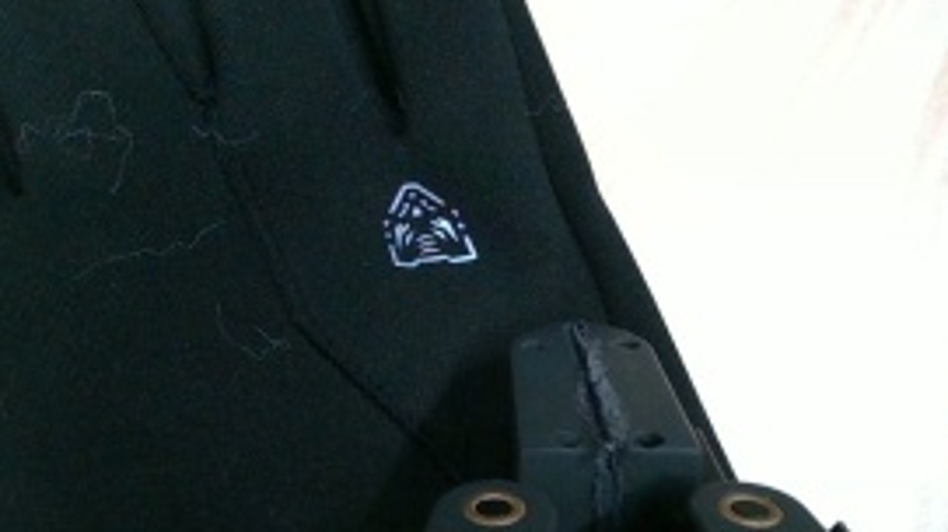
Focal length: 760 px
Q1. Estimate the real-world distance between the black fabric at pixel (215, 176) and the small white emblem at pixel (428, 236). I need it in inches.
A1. around 1.3 in

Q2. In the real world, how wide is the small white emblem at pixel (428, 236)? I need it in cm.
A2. around 1.1 cm

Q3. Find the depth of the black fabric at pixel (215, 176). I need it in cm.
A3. around 11.0 cm

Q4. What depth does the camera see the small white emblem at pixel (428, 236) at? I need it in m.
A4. around 0.116 m

